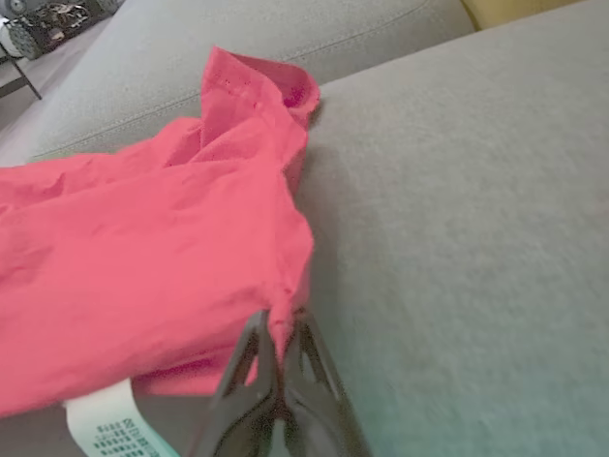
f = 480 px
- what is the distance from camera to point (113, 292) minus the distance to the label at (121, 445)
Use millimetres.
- 60 mm
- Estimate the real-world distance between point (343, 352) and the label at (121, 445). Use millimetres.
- 72 mm
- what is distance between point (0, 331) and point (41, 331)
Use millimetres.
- 24 mm
